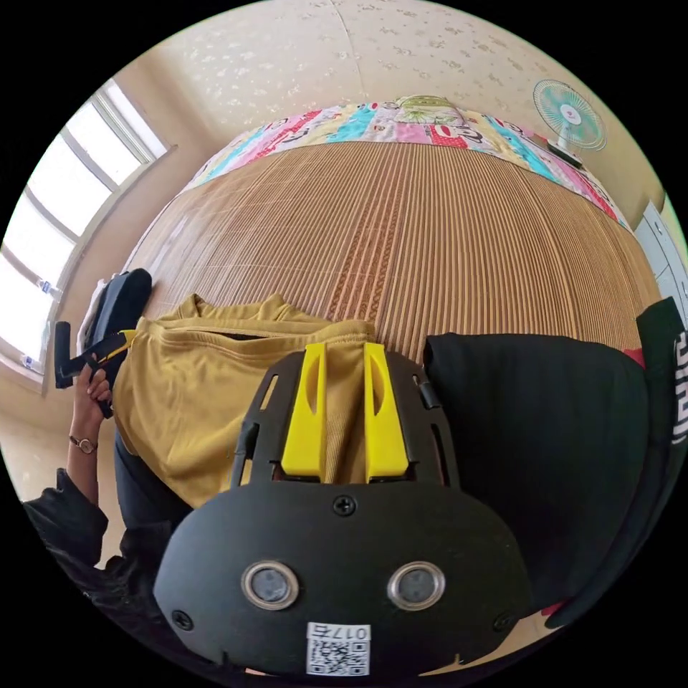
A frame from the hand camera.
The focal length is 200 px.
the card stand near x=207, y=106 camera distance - not in view
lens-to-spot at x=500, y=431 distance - 0.120 m
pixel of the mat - x=401, y=222
